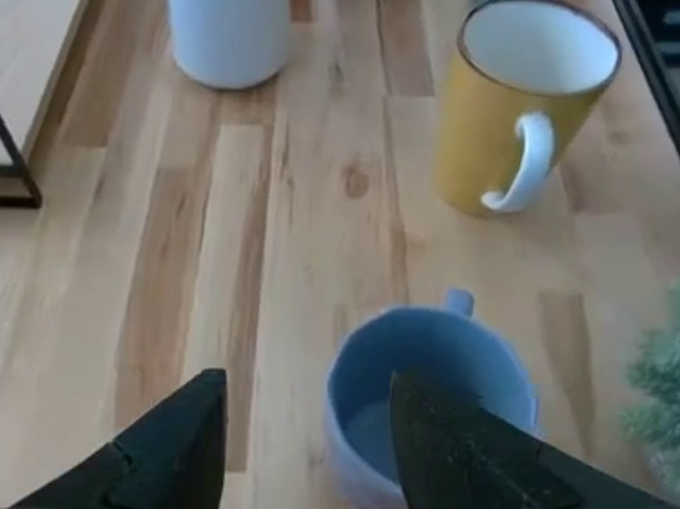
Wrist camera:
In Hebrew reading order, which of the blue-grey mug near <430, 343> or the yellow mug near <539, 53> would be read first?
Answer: the yellow mug
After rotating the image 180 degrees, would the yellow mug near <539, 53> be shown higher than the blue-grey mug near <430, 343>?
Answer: no
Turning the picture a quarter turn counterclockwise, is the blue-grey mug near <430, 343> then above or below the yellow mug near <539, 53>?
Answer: below
